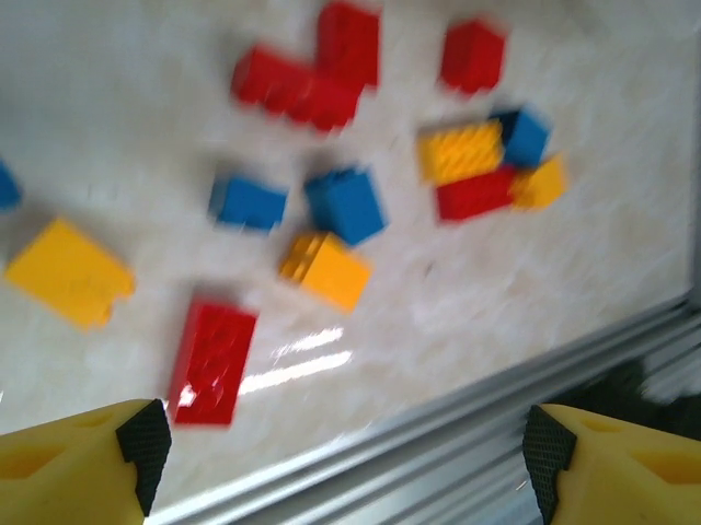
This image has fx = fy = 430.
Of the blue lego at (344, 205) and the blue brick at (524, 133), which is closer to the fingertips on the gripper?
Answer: blue lego
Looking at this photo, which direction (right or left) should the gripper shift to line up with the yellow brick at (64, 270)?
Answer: left
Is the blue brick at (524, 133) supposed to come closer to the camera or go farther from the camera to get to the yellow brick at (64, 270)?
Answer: closer
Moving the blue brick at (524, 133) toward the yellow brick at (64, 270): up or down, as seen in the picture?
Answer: down
